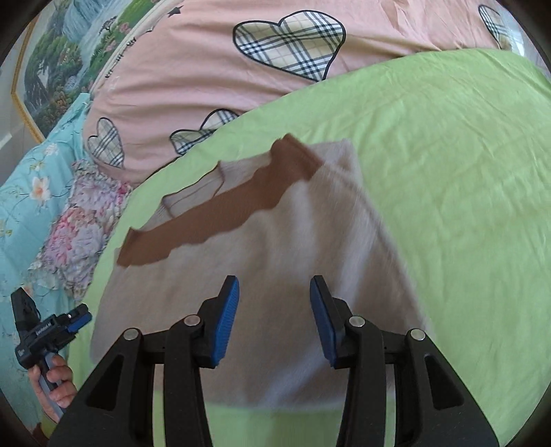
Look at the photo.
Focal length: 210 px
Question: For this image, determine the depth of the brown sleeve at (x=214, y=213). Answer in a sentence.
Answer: That's 26.5 cm.

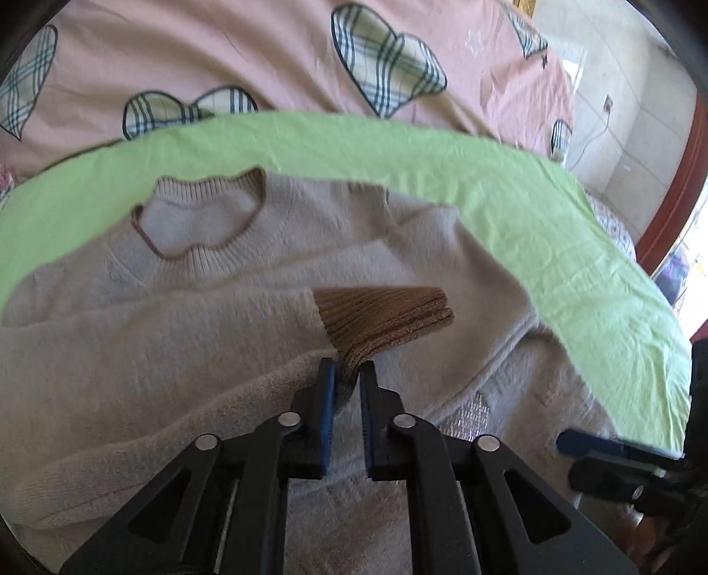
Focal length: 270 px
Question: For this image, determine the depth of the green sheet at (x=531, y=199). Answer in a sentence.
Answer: That's 36.7 cm.

